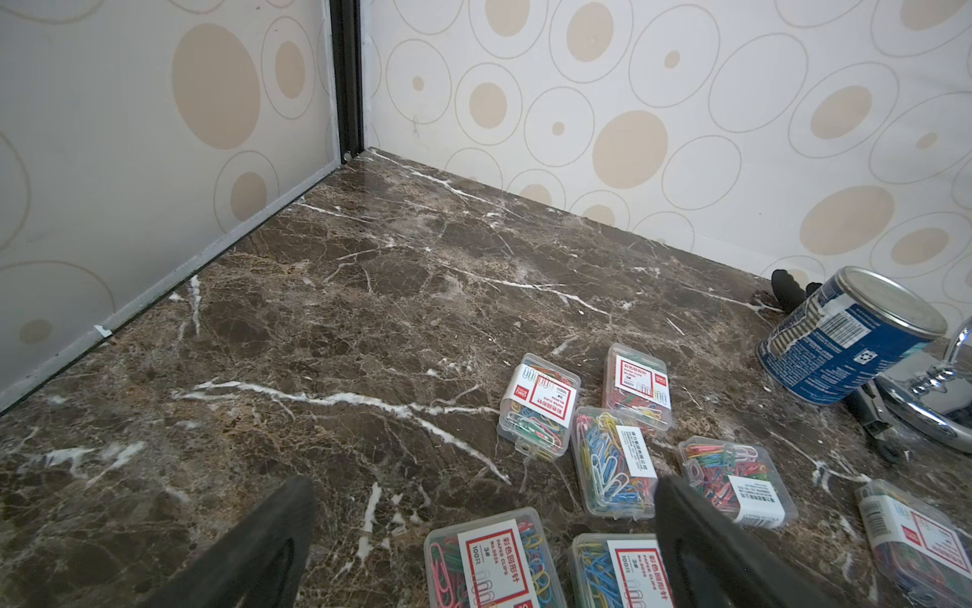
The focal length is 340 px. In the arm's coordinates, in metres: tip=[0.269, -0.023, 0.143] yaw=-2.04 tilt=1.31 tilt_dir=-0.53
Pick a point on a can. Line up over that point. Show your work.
Can: at (862, 321)
Where the gripper would land: (429, 590)
Gap right in the image ~ 0.364 m
Gap up in the image ~ 0.180 m
Image right, in the arm's axes = (cos(yaw), sin(yaw)) = (cos(-2.04), sin(-2.04)) = (-0.452, -0.892)
Image up, in the arm's axes = (-sin(yaw), cos(yaw)) = (0.892, -0.452)
Move = gap right * image right + gap up * image up = 0.364 * (-0.452, -0.892) + 0.180 * (0.892, -0.452) = (-0.004, -0.406) m
Goal = tip + move = (0.269, -0.023) + (-0.004, -0.406) = (0.265, -0.429) m
Length of the move = sqrt((-0.004)**2 + (-0.406)**2) = 0.406 m
Lined up to begin with (within 0.02 m)? 0.406 >= 0.02, so no
